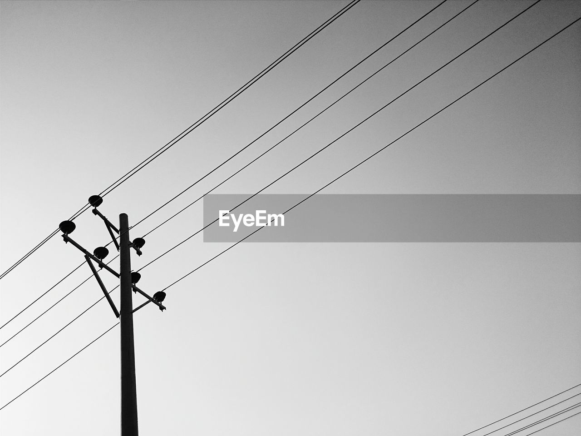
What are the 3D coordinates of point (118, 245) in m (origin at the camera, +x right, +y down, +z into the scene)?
(-3.03, 0.49, 9.29)

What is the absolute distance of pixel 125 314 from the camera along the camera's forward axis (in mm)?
7828

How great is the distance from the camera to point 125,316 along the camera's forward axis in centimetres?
780

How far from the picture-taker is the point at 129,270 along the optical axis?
27.7 feet

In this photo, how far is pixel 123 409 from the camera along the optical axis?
22.7 feet

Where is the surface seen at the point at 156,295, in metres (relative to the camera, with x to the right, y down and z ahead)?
(-2.36, 1.37, 9.29)

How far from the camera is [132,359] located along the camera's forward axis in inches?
294

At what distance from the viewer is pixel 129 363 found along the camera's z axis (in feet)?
24.1

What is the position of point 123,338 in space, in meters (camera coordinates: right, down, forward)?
(-2.40, 1.72, 7.57)

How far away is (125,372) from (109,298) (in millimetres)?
1536

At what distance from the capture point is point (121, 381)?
23.6 feet

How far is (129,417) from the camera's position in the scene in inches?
269

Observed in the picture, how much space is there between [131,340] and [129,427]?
1275 mm

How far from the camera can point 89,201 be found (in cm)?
932
